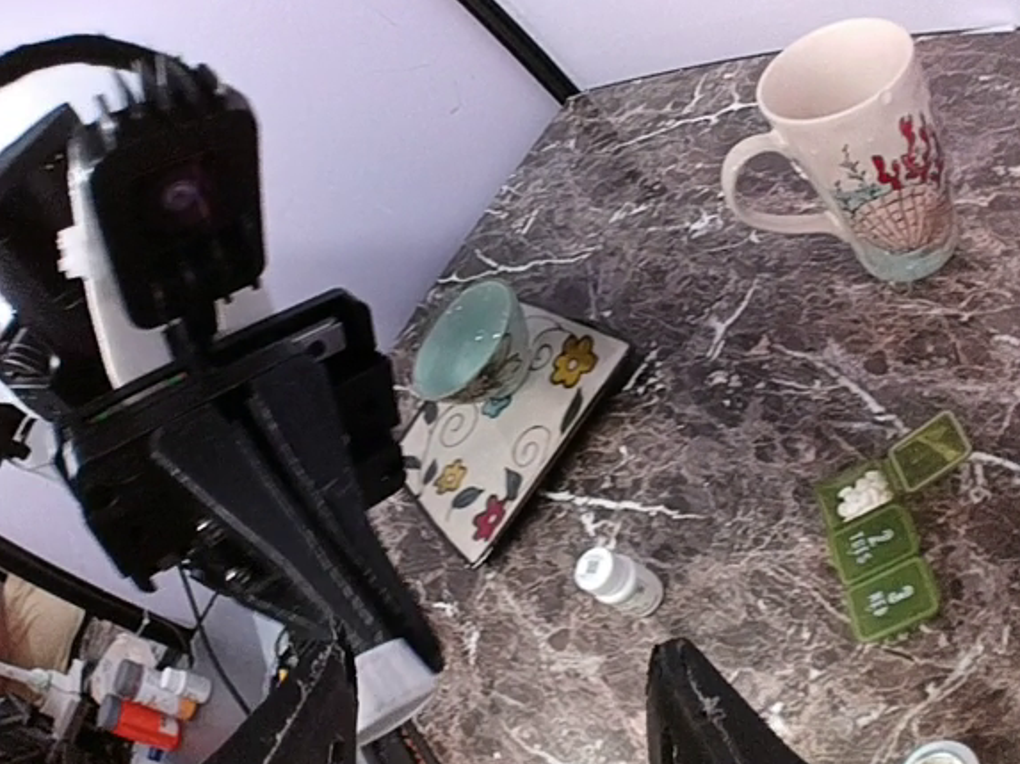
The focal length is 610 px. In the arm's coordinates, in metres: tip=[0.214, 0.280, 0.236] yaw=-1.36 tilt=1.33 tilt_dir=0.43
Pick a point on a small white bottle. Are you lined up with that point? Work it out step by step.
Small white bottle: at (613, 577)
Spot straight below the gripper: (833, 744)
Error right in the image ≈ -0.084 m
Error up in the image ≈ 0.110 m
Image right, in the arm's axes = (cos(yaw), sin(yaw)) = (cos(-1.36), sin(-1.36)) = (0.209, -0.978)
Image up, in the arm's axes = (-sin(yaw), cos(yaw)) = (0.978, 0.209)
Move = error right · image right + error up · image up = -0.084 · (0.209, -0.978) + 0.110 · (0.978, 0.209) = (0.090, 0.105) m
Target = tip + move = (0.214, 0.280) + (0.090, 0.105) = (0.304, 0.385) m
Distance to move = √(0.090² + 0.105²) = 0.138 m
Lined up (within 0.02 m)? 0.138 ≥ 0.02, so no
